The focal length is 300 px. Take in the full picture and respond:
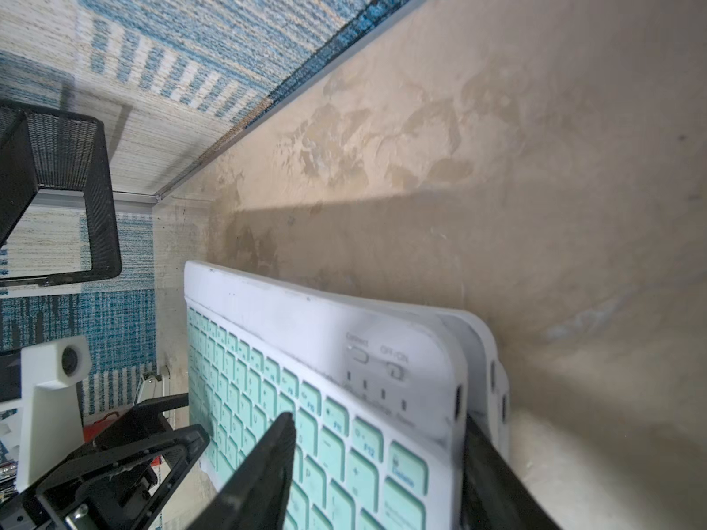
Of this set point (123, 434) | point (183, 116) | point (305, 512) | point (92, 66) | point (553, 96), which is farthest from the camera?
point (183, 116)

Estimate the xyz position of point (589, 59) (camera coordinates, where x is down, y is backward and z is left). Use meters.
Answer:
(-0.055, -0.080, -0.067)

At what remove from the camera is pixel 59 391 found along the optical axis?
0.226 metres

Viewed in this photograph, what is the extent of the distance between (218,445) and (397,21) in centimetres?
26.0

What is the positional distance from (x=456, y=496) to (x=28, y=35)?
0.322 metres

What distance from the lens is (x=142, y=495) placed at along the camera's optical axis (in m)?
0.212

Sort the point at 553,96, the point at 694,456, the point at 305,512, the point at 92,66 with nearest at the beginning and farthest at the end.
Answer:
the point at 694,456, the point at 553,96, the point at 305,512, the point at 92,66

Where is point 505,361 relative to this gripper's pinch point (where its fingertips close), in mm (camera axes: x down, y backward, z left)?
(-18, -6, -47)

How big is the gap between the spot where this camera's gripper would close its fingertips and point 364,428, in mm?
21

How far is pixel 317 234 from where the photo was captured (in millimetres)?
183

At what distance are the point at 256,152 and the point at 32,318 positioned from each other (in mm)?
576

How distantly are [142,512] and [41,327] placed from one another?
1.739ft

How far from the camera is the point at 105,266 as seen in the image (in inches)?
11.00

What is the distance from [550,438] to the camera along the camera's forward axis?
0.091m

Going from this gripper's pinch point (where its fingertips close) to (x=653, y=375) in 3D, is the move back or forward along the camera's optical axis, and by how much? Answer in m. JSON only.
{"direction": "back", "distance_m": 0.023}

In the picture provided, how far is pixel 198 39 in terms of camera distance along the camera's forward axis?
0.192 meters

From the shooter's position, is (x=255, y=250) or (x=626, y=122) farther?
(x=255, y=250)

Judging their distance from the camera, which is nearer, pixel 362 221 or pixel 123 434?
pixel 362 221

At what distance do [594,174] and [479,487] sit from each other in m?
0.084

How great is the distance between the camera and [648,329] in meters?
0.073

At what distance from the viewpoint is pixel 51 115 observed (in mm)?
240

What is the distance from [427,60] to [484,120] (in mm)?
39

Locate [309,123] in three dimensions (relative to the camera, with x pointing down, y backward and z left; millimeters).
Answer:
(-81, -185, 26)

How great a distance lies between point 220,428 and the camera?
8.39 inches

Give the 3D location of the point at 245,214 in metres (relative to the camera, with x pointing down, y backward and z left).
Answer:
(-0.041, -0.262, 0.092)

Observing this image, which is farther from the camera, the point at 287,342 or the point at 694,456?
the point at 287,342

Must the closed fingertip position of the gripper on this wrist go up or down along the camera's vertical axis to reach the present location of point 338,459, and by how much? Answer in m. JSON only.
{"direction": "down", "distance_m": 0.027}
